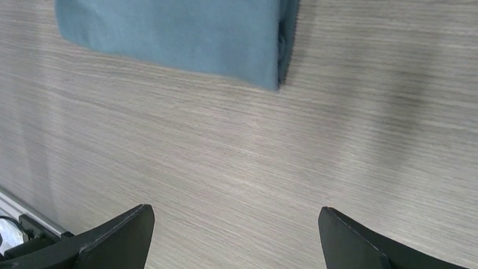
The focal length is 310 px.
**Question:** What's the lateral misalignment of the grey-blue cloth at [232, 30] relative to the jaws? Reply in plain English.
**Answer:** Best guess: 0.4 centimeters to the left.

**Question:** how far in front of the tool tip is the grey-blue cloth, along the approach
Reply in plain English.
**Answer:** 15.7 centimeters along the approach axis.

